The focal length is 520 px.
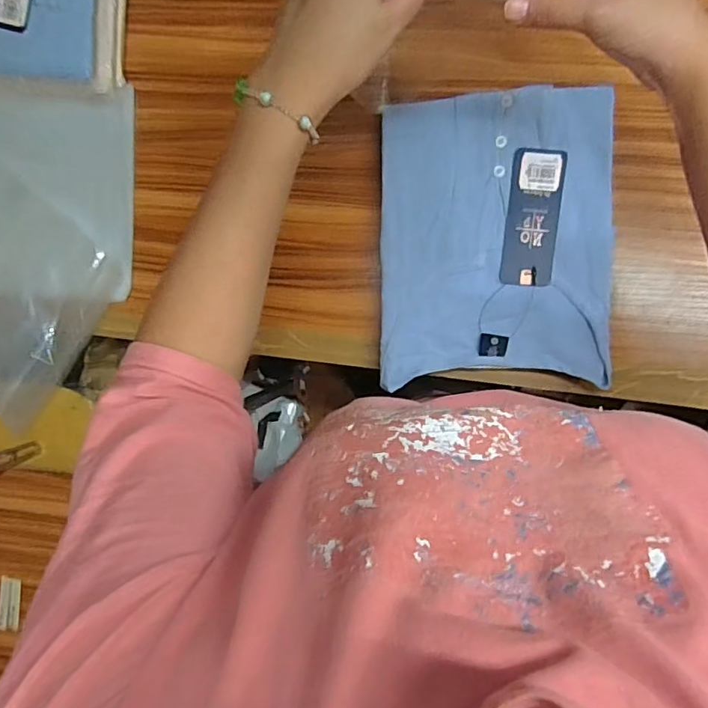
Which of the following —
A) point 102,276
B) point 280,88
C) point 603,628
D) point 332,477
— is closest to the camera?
point 603,628

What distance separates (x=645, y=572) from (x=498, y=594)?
0.185ft

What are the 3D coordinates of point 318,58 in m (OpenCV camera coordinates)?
(-0.020, -0.167, 0.296)

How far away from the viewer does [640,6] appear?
0.304 meters

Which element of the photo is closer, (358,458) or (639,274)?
(358,458)

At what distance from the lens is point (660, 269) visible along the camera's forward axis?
0.499m

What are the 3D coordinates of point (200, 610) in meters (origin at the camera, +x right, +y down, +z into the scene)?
(-0.059, 0.100, 0.197)

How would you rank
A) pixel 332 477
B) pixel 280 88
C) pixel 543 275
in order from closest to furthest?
pixel 332 477, pixel 280 88, pixel 543 275

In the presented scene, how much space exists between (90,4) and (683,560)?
64.7cm

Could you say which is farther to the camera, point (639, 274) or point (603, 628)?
point (639, 274)

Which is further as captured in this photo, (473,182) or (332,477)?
(473,182)

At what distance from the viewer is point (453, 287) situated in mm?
496

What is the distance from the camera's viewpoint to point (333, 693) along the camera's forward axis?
0.518 feet

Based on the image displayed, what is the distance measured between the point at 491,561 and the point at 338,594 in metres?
0.067

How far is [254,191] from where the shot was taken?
0.307 metres

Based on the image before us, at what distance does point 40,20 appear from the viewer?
500 millimetres

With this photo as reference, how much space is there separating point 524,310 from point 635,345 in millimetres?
126

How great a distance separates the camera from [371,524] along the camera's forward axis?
21.1 centimetres

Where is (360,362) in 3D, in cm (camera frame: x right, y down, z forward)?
(0.6, 1.0, 54.3)

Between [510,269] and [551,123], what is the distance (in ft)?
0.439

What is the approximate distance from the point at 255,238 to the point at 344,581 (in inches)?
8.28

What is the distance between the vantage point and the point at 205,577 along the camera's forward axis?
0.216m

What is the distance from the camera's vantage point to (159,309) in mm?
315
